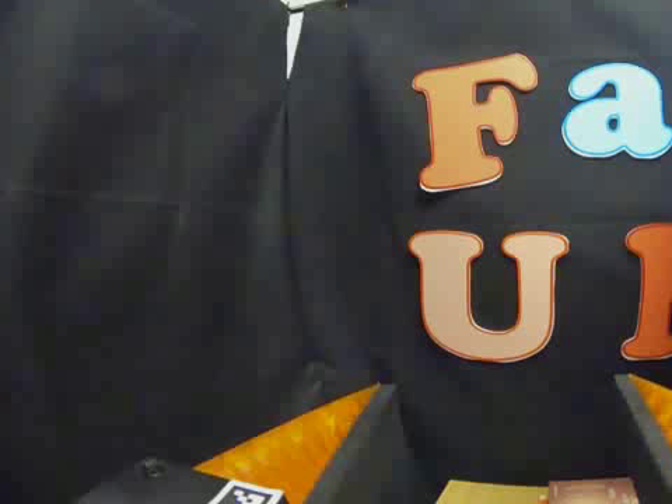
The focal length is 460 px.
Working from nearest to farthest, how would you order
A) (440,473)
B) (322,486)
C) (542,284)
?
(322,486) < (542,284) < (440,473)

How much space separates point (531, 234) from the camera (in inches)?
31.68

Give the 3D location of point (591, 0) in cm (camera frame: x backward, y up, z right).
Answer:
(-75.5, 66.5, 55.1)

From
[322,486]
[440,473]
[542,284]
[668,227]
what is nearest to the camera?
[322,486]

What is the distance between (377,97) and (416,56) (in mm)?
148

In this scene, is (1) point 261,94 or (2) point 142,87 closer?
(2) point 142,87

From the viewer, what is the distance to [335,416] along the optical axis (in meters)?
0.14

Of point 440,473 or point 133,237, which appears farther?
point 440,473

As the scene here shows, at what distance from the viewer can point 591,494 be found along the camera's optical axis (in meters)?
0.60

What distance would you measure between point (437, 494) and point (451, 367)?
43.1 cm

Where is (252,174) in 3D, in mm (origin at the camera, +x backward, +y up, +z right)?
(-990, 187, -194)

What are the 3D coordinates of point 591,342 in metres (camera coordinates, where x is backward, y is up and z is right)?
(-0.747, -0.216, 0.470)

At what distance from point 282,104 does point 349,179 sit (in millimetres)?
287

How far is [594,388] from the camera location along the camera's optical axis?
0.75 meters

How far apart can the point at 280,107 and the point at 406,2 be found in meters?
0.45

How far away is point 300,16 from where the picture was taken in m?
1.09

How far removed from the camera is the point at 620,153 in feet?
2.37

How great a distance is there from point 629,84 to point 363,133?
24.57 inches

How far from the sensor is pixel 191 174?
83.8 centimetres

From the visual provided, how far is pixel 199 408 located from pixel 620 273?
2.793 feet

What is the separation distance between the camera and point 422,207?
0.94m

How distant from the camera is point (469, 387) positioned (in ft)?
2.94
